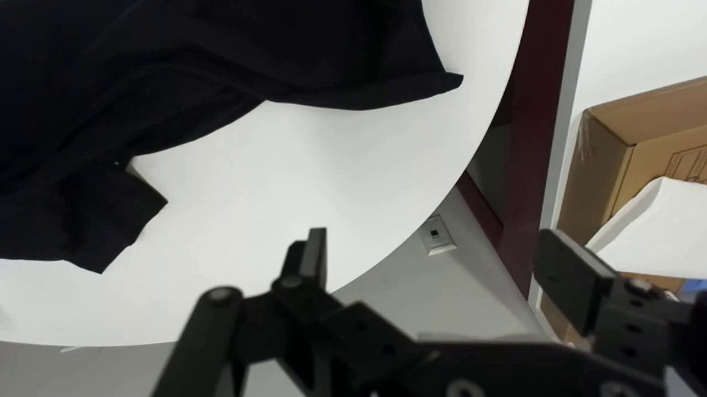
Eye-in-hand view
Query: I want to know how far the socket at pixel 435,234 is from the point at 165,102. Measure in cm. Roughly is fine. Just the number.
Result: 78
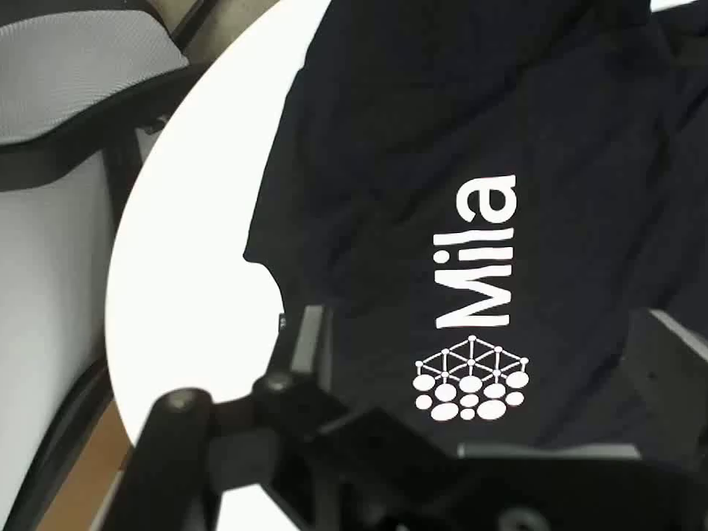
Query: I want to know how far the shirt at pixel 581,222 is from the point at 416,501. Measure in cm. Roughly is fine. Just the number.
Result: 38
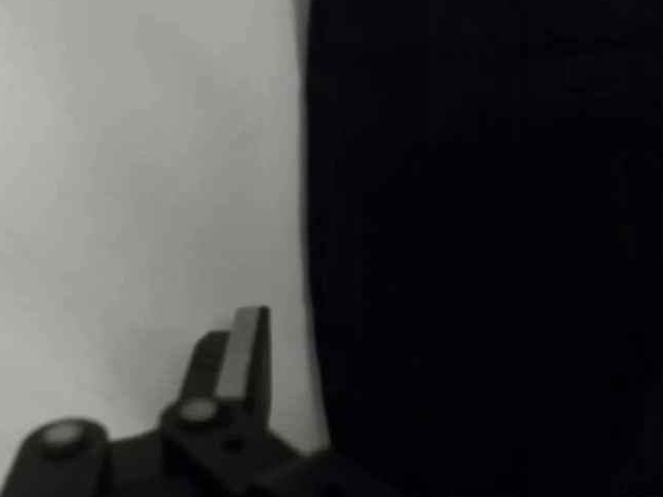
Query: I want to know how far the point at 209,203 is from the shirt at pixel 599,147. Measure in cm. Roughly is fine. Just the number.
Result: 8
